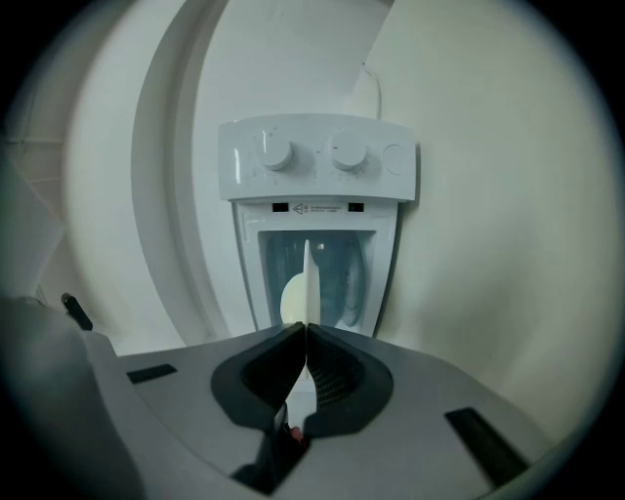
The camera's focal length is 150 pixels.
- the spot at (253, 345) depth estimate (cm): 6.6
